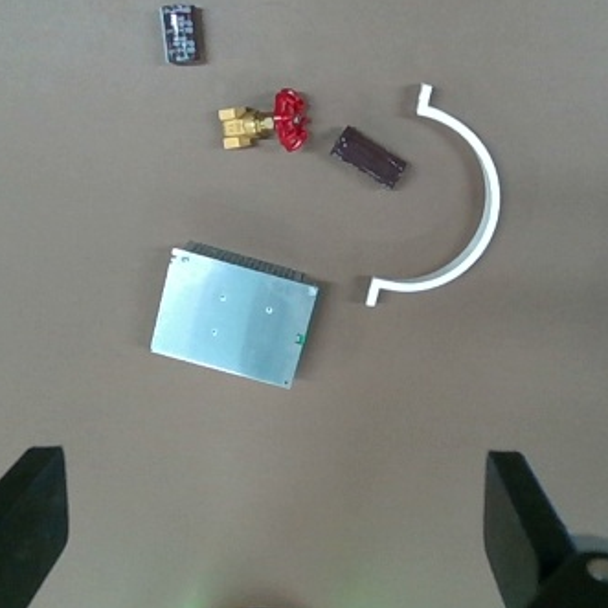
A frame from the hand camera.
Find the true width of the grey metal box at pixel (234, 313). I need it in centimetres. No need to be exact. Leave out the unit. 13
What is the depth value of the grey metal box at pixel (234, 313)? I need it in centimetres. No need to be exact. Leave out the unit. 62
